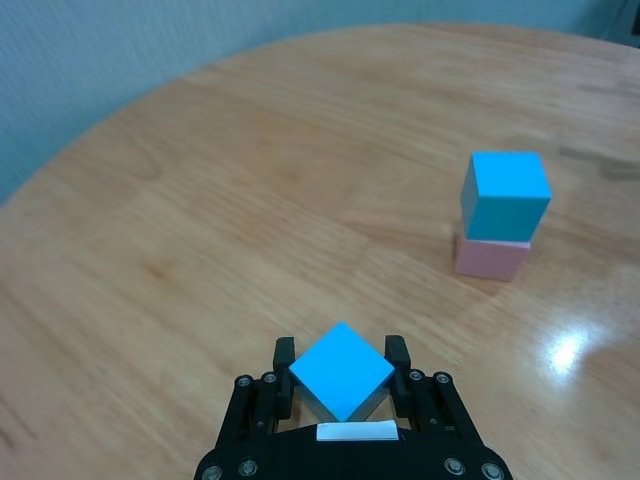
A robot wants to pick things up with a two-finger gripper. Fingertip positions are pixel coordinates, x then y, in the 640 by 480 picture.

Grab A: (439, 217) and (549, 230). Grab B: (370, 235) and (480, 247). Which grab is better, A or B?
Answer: A

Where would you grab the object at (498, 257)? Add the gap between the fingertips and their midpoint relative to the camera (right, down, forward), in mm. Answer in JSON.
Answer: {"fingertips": [[438, 218], [548, 222]], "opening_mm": 53, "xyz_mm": [90, -12, 198]}

